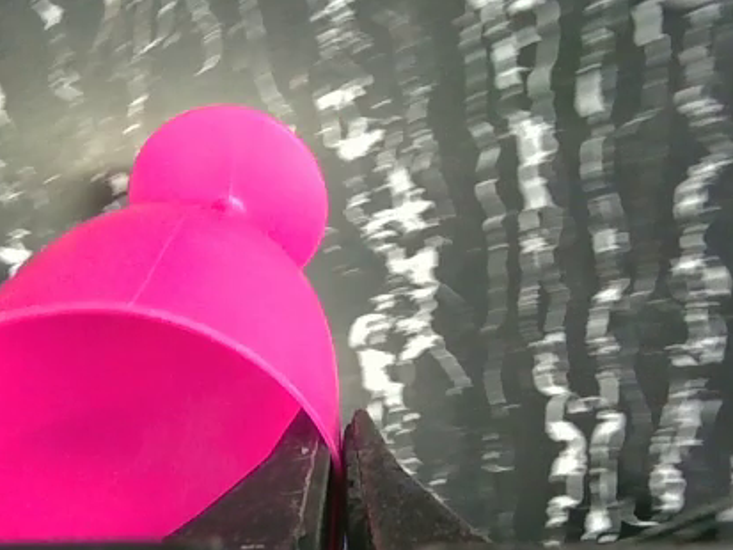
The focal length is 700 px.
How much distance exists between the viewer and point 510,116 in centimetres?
45.4

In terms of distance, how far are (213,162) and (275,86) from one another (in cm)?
14.8

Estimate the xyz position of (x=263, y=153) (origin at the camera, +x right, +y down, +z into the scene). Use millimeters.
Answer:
(-36, -43, 249)

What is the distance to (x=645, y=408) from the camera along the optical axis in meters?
0.535

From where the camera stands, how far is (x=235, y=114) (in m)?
0.248

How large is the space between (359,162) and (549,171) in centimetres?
14.1

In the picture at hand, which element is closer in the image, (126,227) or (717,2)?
(126,227)

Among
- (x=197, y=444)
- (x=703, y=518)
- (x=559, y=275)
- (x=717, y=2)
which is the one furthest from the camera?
(x=703, y=518)

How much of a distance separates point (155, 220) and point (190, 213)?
11 mm

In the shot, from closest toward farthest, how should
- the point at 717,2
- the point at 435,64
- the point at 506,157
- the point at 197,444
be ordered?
1. the point at 197,444
2. the point at 435,64
3. the point at 506,157
4. the point at 717,2

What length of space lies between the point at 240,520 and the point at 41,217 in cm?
29.8

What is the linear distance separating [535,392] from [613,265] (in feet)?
0.358

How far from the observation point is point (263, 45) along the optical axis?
0.378 m

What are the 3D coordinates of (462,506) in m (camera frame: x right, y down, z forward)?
(0.065, 0.157, 0.464)

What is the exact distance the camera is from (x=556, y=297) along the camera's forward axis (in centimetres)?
48.4

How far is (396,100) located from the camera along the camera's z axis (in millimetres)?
417

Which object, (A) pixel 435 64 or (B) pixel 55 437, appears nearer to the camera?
(B) pixel 55 437

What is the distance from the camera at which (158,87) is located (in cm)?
35.5

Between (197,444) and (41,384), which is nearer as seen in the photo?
(41,384)

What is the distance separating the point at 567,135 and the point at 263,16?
21.7 cm

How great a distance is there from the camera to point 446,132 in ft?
1.422

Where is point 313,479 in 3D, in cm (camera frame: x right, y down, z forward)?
(-0.7, 2.8, 9.5)

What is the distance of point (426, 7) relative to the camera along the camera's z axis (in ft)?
1.379
